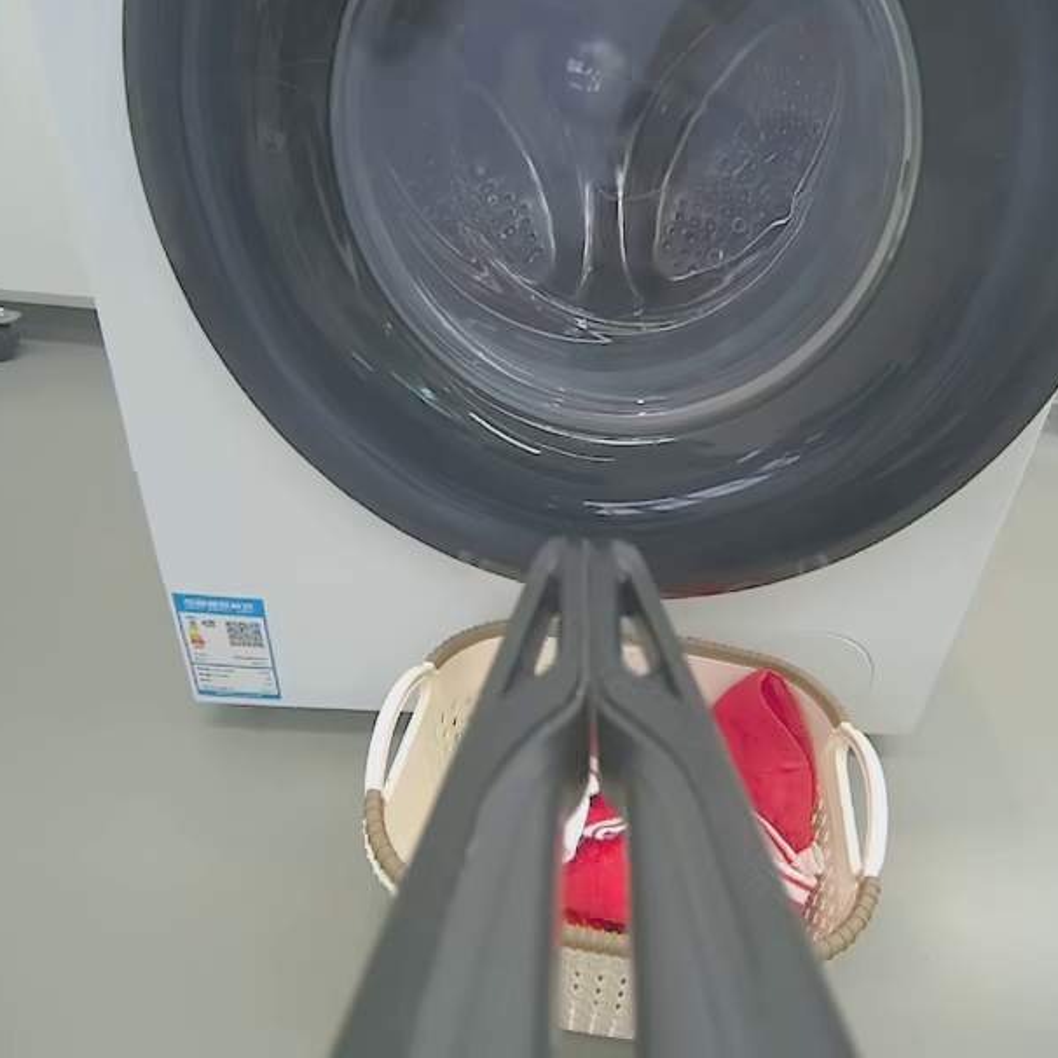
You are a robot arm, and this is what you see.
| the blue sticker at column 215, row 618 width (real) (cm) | 6.4 |
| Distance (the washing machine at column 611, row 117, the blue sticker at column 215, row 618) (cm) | 42.1 |
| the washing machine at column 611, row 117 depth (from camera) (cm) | 47.0 |
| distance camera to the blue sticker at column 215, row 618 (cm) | 59.1 |
